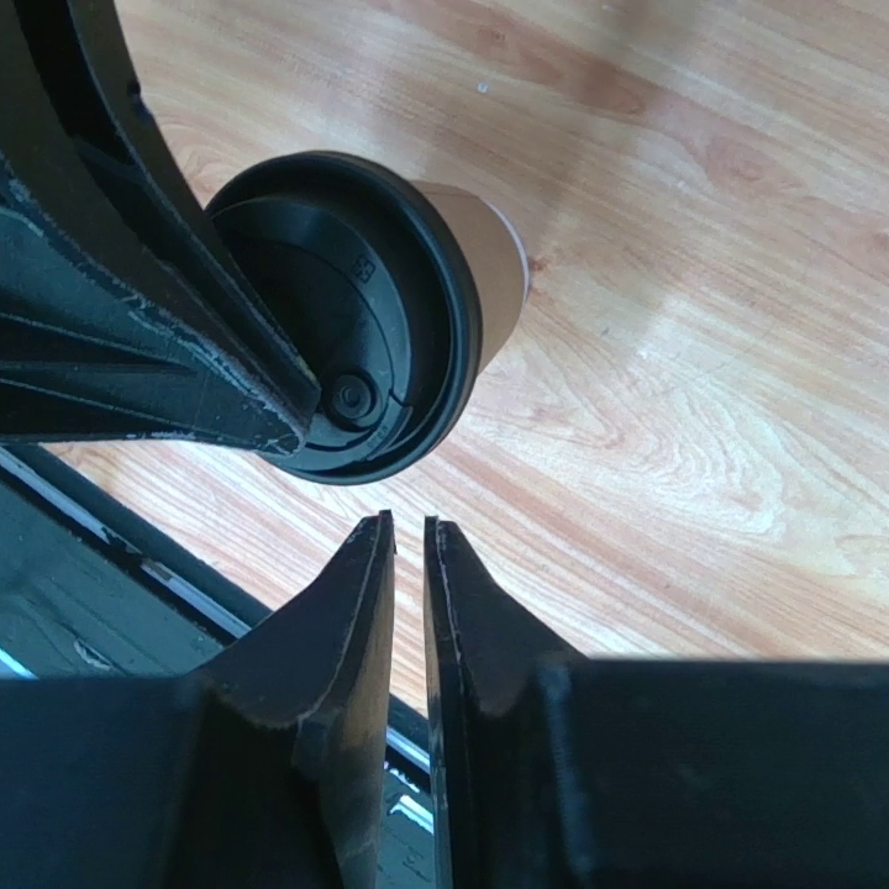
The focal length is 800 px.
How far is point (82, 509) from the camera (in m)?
0.431
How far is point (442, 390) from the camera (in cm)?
20.0
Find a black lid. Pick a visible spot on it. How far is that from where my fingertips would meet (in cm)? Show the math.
Where the fingertips would meet: pixel (405, 533), depth ~ 14.9 cm
Black lid: pixel (338, 238), depth ~ 18.5 cm
Forward = object depth - fingertip depth = 18.5 - 14.9 = 3.6 cm
Right of the fingertips ~ -1.6 cm
Down from the fingertips ~ -6.4 cm
Total distance = sqrt(forward**2 + right**2 + down**2) = sqrt(3.6**2 + (-1.6)**2 + (-6.4)**2) = 7.5 cm
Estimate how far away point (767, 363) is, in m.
0.252
